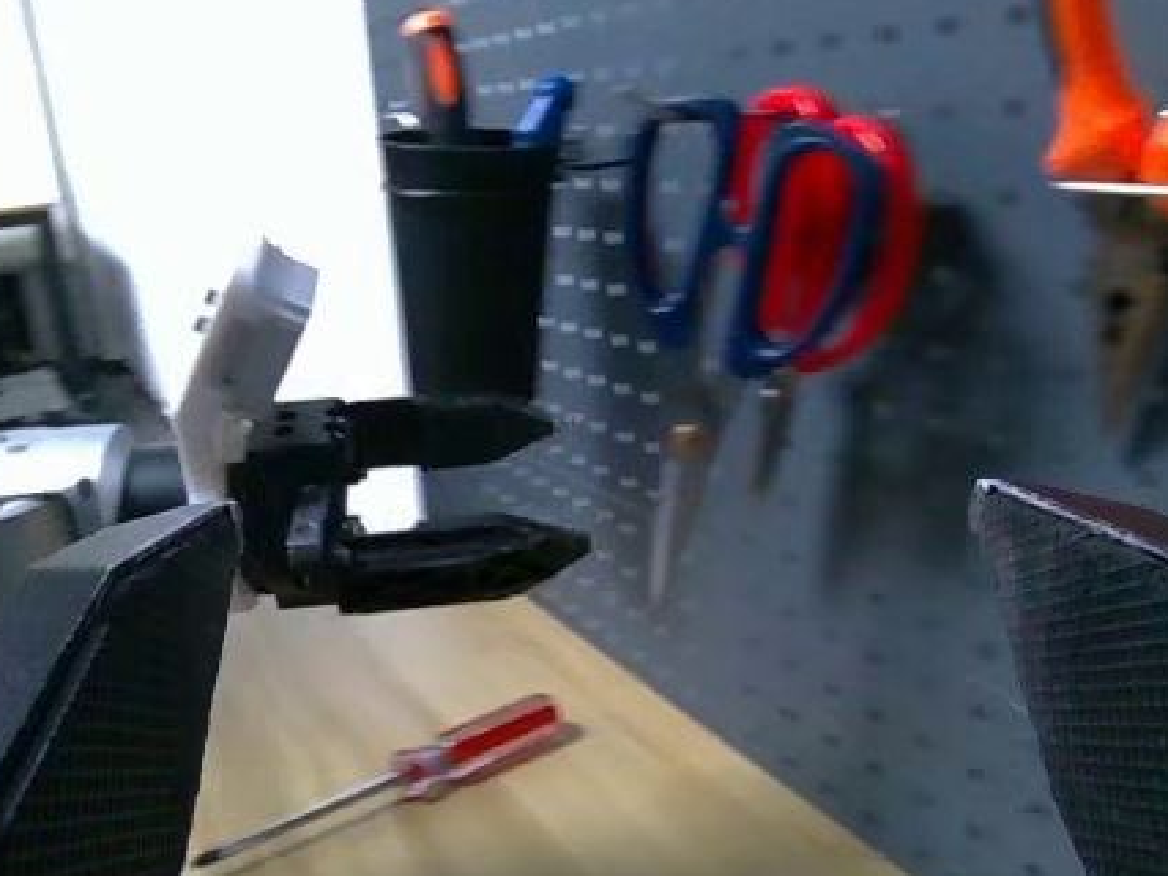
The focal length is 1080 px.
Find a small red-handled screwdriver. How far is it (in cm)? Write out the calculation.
Location: (523, 729)
Opposite edges: (202, 867), (559, 715)
Apparent span = √((559 − 202)² + (867 − 715)²) = 388 px
Real span ≈ 18.1 cm
Depth = focal length × real span ÷ apparent span = 1080 × 18.1 ÷ 388 = 50.4 cm
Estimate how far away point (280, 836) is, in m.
0.493
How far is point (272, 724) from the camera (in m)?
0.585
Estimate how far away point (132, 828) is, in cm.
7.4
